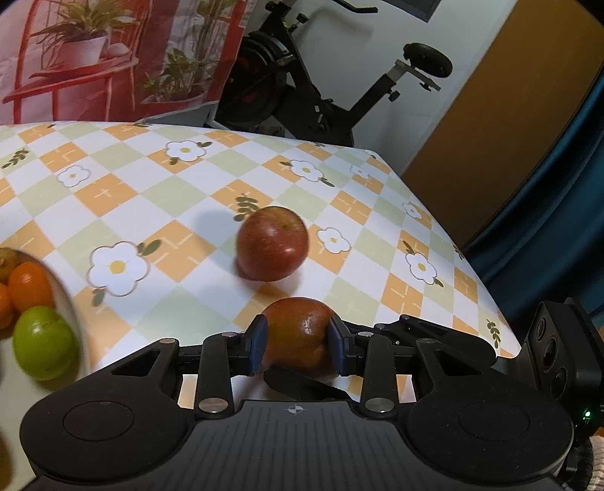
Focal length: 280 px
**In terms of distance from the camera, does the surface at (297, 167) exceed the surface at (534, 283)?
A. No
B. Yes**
A

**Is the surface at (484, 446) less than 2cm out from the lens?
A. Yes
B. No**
B

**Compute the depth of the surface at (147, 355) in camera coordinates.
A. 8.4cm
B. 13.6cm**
A

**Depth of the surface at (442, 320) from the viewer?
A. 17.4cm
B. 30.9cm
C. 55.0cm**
B

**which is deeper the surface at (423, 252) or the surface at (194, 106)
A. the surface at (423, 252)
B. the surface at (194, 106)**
B

